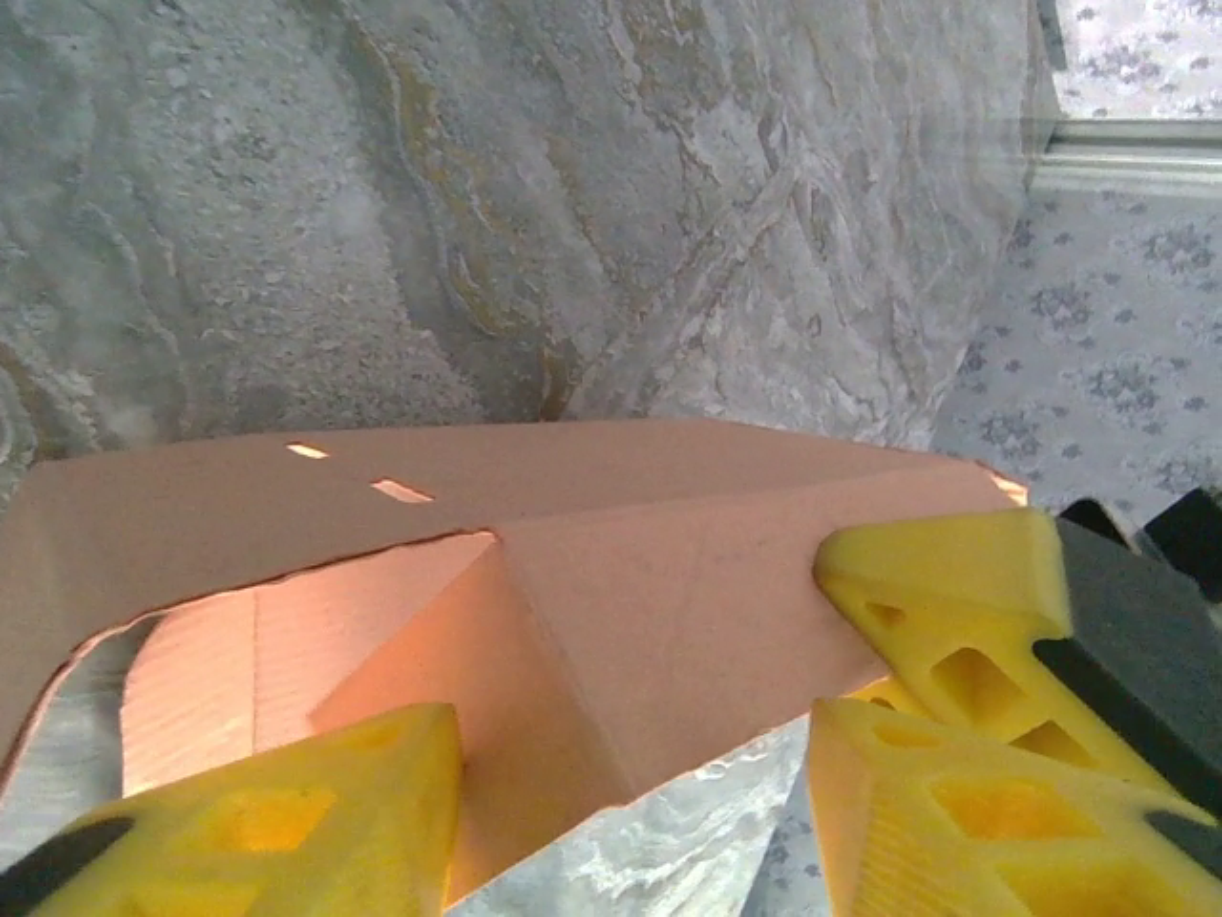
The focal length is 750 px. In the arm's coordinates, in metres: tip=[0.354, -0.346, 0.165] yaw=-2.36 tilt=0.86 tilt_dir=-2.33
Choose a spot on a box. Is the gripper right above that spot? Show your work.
Box: at (631, 593)
Going straight down, the gripper lands at: (630, 741)
Offset right in the picture: about 0.012 m
Offset up in the picture: about 0.012 m
Picture right, in the arm's axes = (cos(yaw), sin(yaw)) = (cos(-2.36), sin(-2.36)) = (-0.710, -0.704)
Picture up, in the arm's axes = (-sin(yaw), cos(yaw)) = (0.704, -0.710)
Move = offset right * picture right + offset up * picture up = 0.012 * (-0.710, -0.704) + 0.012 * (0.704, -0.710) = (0.000, -0.017) m
Target = tip + move = (0.354, -0.346) + (0.000, -0.017) = (0.354, -0.363) m
Distance to move = sqrt(0.000^2 + (-0.017)^2) = 0.017 m
Lined up (within 0.02 m)? 0.017 < 0.02, so yes
